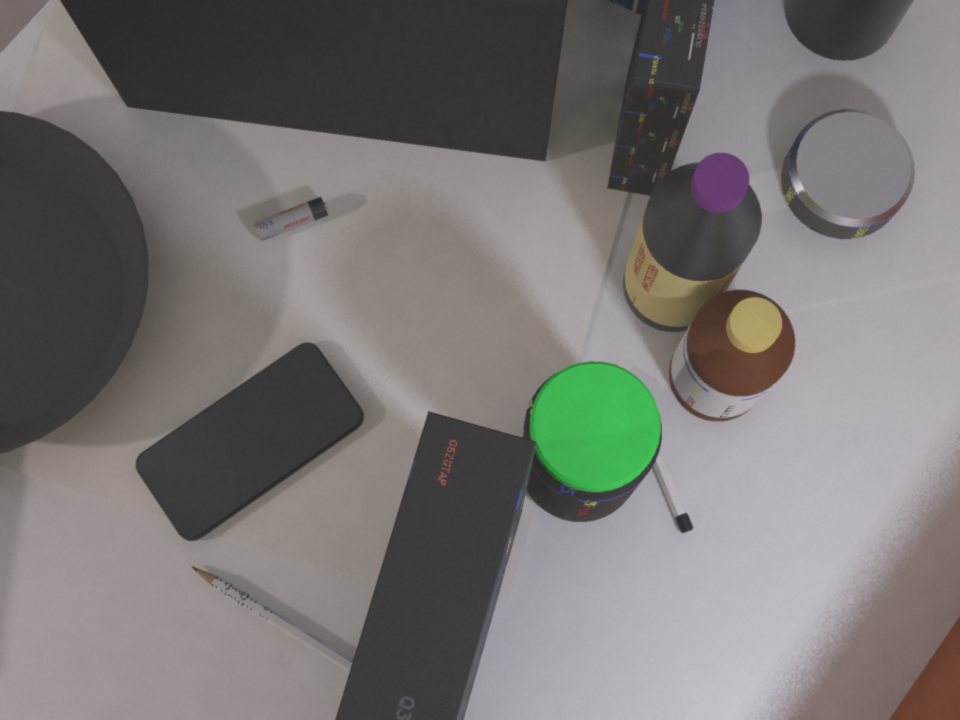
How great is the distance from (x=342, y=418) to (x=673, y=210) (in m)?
0.269

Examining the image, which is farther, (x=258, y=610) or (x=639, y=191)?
(x=639, y=191)

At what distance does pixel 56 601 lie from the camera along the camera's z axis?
0.872 m

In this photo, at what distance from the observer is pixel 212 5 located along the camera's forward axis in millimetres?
779

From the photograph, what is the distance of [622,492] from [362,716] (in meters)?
0.238

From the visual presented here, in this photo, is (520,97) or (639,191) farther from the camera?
(639,191)

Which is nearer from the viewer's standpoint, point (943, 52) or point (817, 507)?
point (817, 507)

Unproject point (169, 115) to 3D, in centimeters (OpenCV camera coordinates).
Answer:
(-22.0, -17.4, 94.9)

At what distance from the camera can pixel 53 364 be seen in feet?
2.961

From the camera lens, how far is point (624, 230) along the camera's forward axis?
3.047ft

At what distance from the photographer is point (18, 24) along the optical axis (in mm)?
1554

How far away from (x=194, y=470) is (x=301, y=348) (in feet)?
0.352

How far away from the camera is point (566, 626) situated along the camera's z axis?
0.866 m

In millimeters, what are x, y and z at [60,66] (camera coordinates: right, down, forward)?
(-301, -210, 958)

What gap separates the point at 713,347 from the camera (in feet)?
2.610

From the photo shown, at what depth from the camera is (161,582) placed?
2.869 ft

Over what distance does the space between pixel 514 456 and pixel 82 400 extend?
14.67 inches
